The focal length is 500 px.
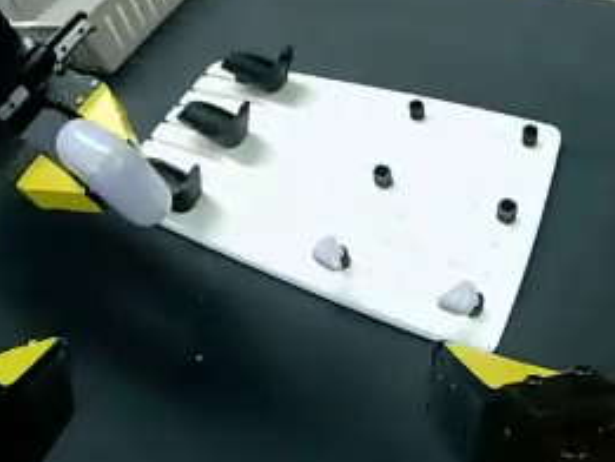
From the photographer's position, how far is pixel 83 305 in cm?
32.3

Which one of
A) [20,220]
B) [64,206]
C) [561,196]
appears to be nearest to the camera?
[64,206]

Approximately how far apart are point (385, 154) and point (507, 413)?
259 millimetres

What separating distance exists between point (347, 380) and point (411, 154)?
0.15 metres

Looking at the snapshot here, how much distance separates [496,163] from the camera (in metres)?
0.29

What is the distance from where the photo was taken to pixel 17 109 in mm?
233

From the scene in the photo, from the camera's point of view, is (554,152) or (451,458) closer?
(451,458)

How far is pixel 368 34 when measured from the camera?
40.8 cm

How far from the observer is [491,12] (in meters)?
0.39

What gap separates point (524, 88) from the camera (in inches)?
13.09

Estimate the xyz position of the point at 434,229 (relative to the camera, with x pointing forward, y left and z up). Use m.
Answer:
(0.283, -0.074, 0.000)

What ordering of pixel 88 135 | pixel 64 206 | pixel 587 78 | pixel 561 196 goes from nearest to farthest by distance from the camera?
pixel 88 135, pixel 64 206, pixel 561 196, pixel 587 78

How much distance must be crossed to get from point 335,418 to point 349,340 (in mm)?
44

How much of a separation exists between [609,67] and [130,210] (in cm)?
35.5

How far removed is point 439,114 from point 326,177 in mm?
91

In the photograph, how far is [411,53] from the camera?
0.38 metres

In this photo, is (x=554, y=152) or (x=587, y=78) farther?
(x=587, y=78)

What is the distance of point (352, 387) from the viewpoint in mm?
254

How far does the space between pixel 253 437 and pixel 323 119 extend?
0.22 meters

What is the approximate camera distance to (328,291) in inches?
11.03

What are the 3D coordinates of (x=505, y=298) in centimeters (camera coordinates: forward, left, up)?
(24.9, -10.5, -3.8)

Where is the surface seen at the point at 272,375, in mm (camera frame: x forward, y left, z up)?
(267, 18, -81)
